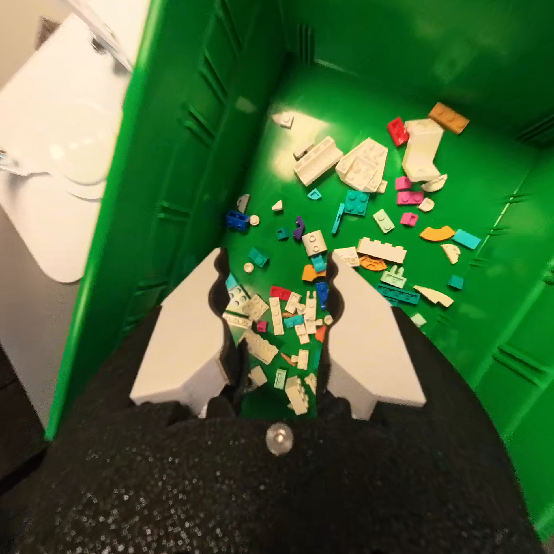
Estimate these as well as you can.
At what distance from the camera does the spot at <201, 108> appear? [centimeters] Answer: Roughly 11.7 cm.
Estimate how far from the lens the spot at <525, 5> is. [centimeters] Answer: Roughly 9.6 cm.
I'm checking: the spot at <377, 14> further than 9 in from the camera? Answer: No.
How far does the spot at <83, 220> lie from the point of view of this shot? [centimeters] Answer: Roughly 21.1 cm.
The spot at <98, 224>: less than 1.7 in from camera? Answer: No.
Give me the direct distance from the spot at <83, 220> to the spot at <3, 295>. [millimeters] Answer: Roughly 135 mm.
